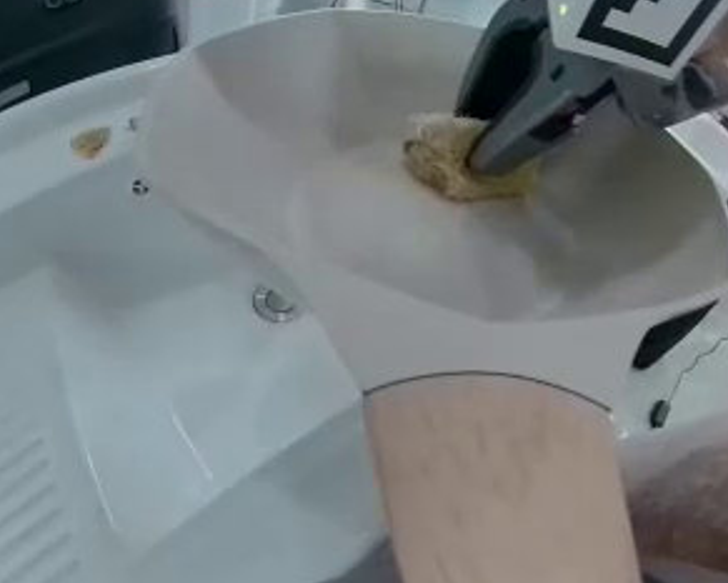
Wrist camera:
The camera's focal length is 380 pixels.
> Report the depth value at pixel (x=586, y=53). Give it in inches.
Around 5 inches.
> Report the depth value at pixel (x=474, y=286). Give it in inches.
Around 9 inches.
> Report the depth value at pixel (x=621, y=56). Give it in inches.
Around 5 inches.
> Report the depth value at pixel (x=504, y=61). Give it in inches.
Around 9 inches.
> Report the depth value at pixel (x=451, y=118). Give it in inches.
Around 10 inches.
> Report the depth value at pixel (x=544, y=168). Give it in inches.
Around 10 inches.
